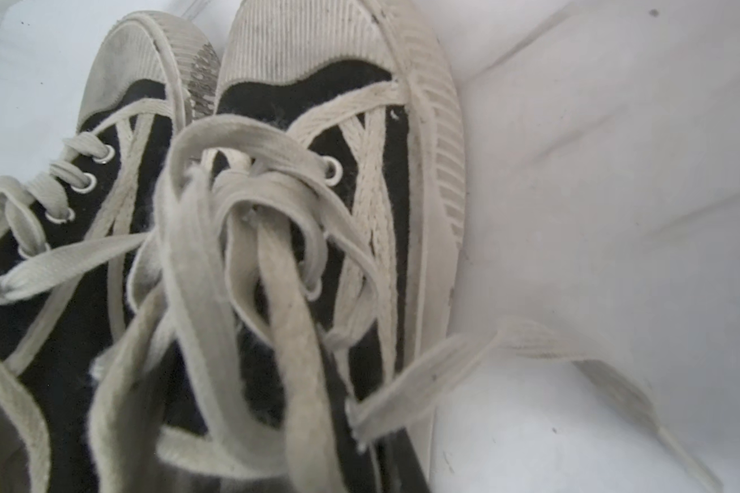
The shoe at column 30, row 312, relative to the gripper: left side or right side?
The lateral correction needed for the shoe at column 30, row 312 is to the left.
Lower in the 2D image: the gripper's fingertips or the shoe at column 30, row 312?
In the 2D image, the gripper's fingertips appear lower than the shoe at column 30, row 312.
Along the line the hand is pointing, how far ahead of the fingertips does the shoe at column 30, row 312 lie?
For the fingertips to be even with the shoe at column 30, row 312, the arm must advance 3.3 cm.
